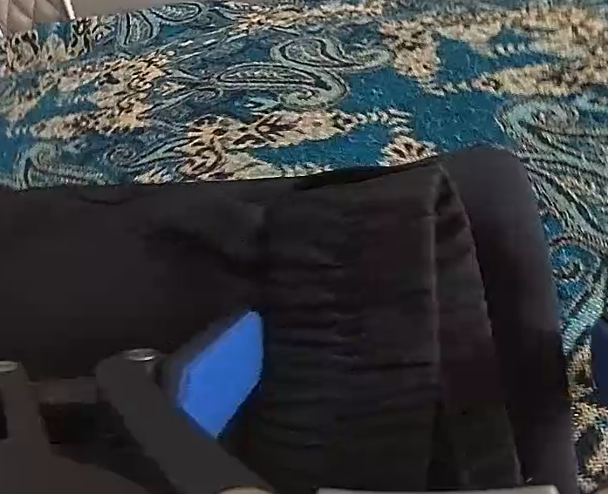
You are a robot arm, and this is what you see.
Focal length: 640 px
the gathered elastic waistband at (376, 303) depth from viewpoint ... 5 inches.
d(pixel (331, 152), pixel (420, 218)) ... 4 inches.
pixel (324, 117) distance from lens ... 11 inches.
